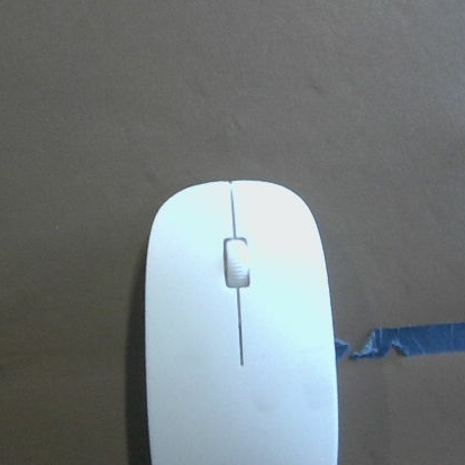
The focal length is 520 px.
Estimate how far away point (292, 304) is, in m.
0.154
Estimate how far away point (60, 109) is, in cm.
18.3
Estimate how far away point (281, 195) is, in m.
0.166
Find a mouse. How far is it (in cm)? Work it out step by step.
Position in the image: (239, 355)
Edge pixels: (145, 324), (332, 321)
Apparent size = √((332 − 145)² + (324 − 321)²) = 187 px
Physical size ≈ 5.5 cm
Distance = focal length × physical size ÷ apparent size = 520 × 5.5 ÷ 187 = 15.3 cm
